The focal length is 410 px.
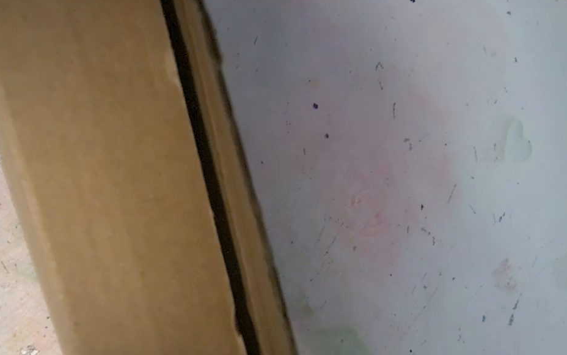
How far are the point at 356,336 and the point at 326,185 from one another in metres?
0.102

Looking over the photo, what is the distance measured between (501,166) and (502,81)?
63 mm

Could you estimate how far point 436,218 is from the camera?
0.342m

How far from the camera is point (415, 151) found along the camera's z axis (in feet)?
1.097

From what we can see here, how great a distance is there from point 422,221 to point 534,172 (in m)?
0.130

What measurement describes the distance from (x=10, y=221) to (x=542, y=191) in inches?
16.38

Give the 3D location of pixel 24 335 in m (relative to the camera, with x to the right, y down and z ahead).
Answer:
(-0.135, 0.077, 0.188)

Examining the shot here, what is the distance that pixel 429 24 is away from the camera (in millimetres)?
347

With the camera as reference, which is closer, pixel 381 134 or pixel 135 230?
pixel 135 230

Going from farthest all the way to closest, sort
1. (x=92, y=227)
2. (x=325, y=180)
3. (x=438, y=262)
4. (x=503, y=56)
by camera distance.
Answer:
(x=503, y=56), (x=438, y=262), (x=325, y=180), (x=92, y=227)

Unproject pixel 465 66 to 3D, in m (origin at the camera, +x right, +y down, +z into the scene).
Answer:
(0.134, -0.076, 0.364)

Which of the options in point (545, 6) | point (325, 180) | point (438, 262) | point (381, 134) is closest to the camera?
point (325, 180)

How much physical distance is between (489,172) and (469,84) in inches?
2.66

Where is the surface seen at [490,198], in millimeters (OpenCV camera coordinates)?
(161, 19, 373)

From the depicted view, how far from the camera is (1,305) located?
184mm

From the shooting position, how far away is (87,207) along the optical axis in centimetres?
8.0

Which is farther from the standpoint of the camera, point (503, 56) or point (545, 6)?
point (545, 6)

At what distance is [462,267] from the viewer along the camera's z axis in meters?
0.354

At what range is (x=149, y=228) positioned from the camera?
0.085 meters

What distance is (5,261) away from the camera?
186 mm

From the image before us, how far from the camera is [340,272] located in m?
0.294

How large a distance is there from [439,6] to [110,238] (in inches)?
13.14
